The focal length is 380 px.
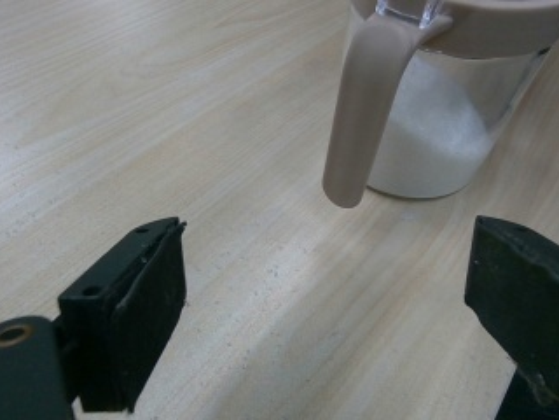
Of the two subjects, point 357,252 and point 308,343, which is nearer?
point 308,343

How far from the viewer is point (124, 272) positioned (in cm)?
7.1

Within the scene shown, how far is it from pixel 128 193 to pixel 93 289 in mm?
121

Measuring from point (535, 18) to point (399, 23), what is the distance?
0.141 ft

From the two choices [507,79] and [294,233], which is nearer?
[507,79]

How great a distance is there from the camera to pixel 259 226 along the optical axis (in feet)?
0.560

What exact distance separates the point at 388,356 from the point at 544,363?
0.072 metres

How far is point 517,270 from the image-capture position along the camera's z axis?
0.249 ft

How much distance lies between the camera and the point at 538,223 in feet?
0.572

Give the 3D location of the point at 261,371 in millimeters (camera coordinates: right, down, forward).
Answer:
(-6, 56, 132)

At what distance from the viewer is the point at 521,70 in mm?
131

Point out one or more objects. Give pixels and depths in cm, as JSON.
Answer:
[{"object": "jar", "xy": [441, 132], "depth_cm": 15.2}]

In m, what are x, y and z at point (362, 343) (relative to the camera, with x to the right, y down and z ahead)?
(0.031, 0.050, 0.139)

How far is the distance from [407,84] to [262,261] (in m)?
0.090

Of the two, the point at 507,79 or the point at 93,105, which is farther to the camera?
the point at 93,105

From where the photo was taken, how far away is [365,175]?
138mm

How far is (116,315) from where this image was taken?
66 mm

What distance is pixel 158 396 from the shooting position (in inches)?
5.00
